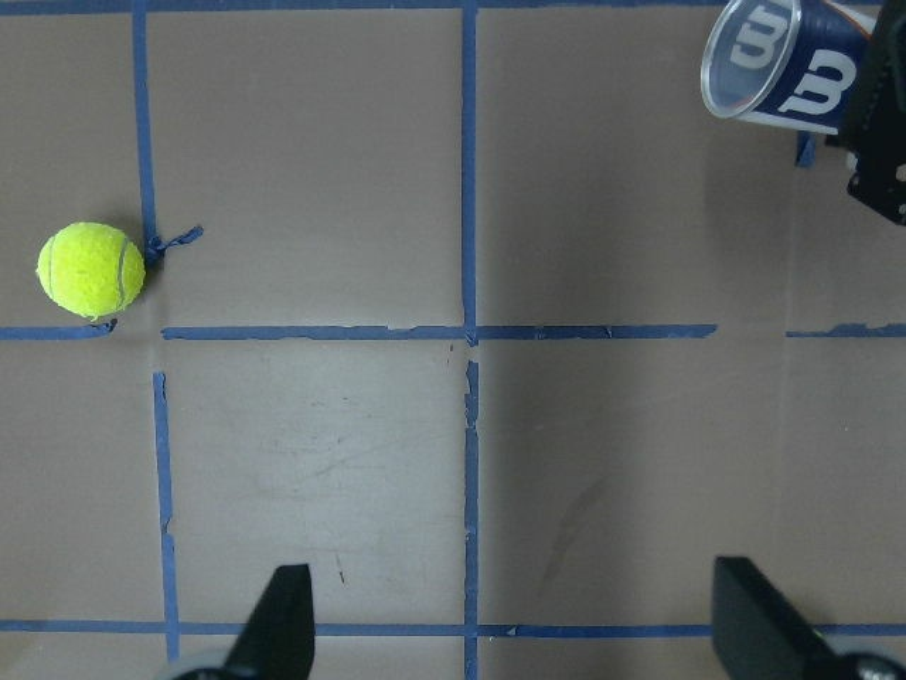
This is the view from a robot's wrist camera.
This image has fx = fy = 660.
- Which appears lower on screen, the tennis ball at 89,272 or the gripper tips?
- the gripper tips
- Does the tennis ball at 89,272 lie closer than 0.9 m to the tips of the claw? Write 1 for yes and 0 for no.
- 1
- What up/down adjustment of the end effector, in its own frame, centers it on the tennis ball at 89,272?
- up: 0.072 m
